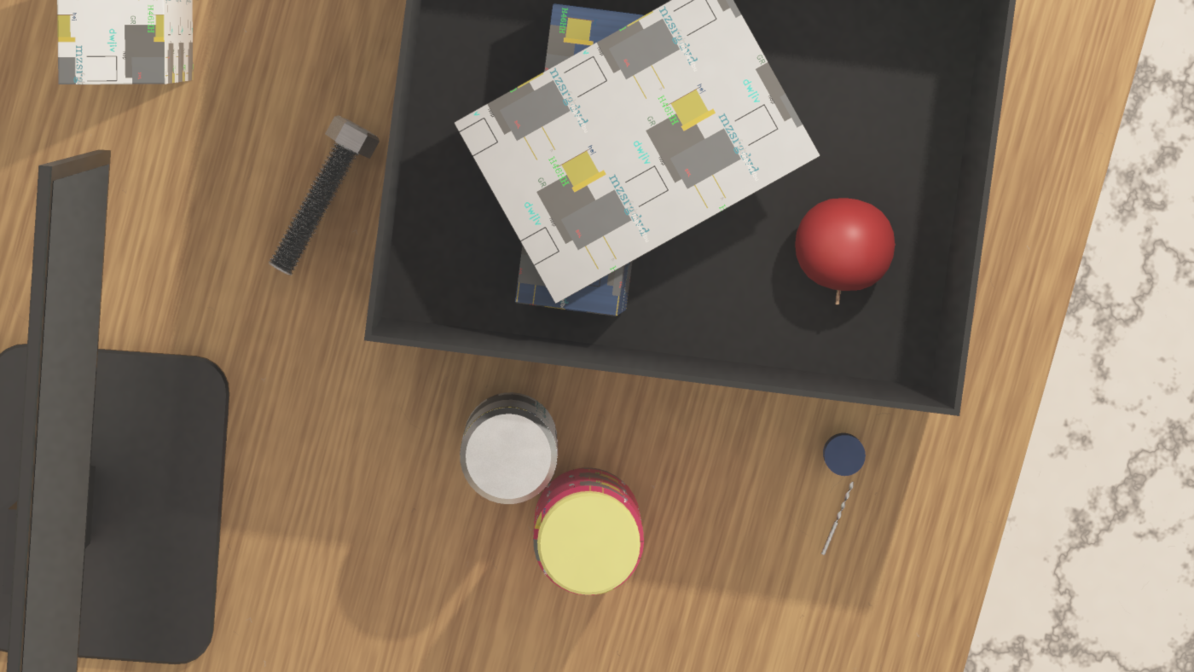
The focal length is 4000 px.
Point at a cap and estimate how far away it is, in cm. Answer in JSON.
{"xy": [843, 454], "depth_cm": 282.0}
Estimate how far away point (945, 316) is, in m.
2.795
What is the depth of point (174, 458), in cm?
282.3
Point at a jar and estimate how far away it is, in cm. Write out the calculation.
Position in the image: (588, 531)
Opposite edges: (534, 531), (642, 531)
Size in pixels = 642 − 534 = 108 px
True size ≈ 7.3 cm
Distance = focal length × true size ÷ size in pixels = 4000 × 7.3 ÷ 108 = 270.4 cm
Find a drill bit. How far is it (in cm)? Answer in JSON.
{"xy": [836, 522], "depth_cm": 283.8}
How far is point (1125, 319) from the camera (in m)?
3.628
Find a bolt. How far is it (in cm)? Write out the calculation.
Position in the image: (323, 189)
Opposite edges: (278, 270), (358, 126)
Size in pixels = √((358 − 278)² + (270 − 126)²) = 165 px
True size ≈ 11.6 cm
Distance = focal length × true size ÷ size in pixels = 4000 × 11.6 ÷ 165 = 281.2 cm
